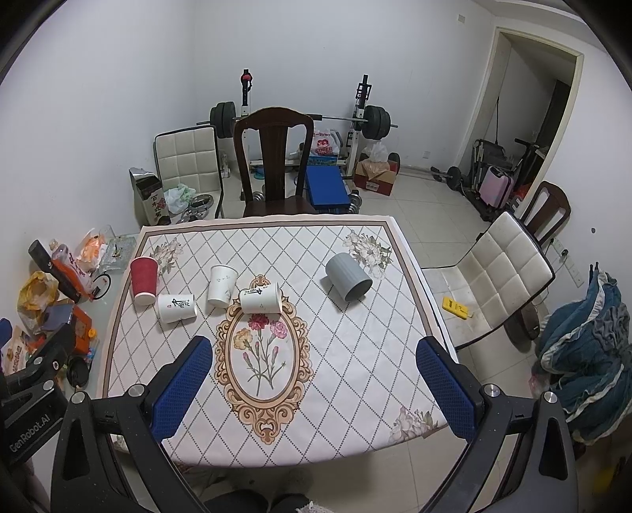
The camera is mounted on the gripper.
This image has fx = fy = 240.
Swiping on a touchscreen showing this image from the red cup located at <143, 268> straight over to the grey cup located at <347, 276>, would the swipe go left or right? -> right
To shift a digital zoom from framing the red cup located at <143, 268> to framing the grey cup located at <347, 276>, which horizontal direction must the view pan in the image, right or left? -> right
